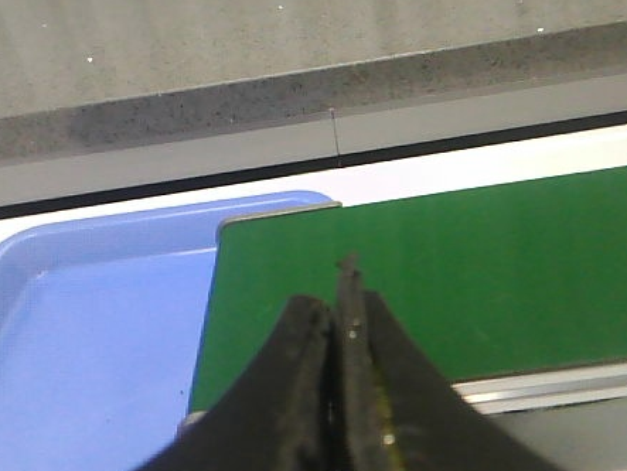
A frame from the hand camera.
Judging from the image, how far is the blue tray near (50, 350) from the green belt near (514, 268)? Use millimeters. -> Roughly 304 millimeters in a straight line.
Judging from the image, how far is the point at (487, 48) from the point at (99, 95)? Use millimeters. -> Roughly 324 millimeters in a straight line.
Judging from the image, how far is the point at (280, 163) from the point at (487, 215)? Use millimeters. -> Roughly 257 millimeters in a straight line.
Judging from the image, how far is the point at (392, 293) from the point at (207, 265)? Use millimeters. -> Roughly 201 millimeters in a straight line.
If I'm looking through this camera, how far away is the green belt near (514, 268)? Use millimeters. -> Somewhere near 357 millimeters.
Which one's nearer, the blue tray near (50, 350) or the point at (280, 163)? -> The blue tray near (50, 350) is closest.
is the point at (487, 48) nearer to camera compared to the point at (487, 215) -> No.
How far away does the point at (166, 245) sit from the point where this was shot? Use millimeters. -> Roughly 536 millimeters from the viewpoint.
